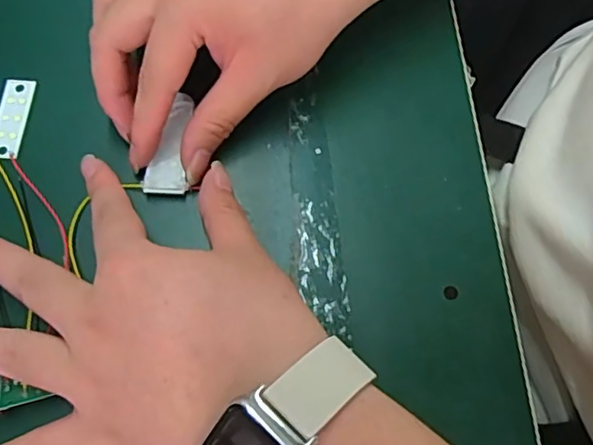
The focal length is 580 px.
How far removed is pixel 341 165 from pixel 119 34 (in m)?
0.122

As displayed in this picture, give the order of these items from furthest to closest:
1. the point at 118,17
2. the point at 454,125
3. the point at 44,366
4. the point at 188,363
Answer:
the point at 454,125, the point at 118,17, the point at 44,366, the point at 188,363

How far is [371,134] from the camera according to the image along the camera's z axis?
296mm

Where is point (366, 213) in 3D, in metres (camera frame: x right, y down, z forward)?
(0.034, -0.004, 0.285)

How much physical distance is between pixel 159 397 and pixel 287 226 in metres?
0.109

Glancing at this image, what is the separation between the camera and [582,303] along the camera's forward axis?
0.843 feet

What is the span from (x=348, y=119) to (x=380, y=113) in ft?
0.054

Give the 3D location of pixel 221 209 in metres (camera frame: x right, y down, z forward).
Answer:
(-0.035, -0.006, 0.264)

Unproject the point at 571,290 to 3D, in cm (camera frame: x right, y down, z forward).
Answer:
(12.1, 3.0, 26.3)

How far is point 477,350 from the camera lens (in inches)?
10.29

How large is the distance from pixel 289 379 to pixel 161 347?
0.162 ft

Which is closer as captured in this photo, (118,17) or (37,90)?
(118,17)

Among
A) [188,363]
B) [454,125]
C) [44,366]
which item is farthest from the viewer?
[454,125]

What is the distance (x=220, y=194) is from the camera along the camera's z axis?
0.887ft

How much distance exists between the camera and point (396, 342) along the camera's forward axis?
0.263 meters

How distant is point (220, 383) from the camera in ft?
0.631

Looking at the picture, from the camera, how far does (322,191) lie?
28.7 centimetres

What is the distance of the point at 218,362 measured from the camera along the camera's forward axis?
19.5 centimetres

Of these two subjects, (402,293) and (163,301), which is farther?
(402,293)

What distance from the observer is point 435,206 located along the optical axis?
28.6cm

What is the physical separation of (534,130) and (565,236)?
75mm

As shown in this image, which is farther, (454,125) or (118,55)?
(454,125)

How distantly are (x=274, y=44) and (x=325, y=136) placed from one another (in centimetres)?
5.8
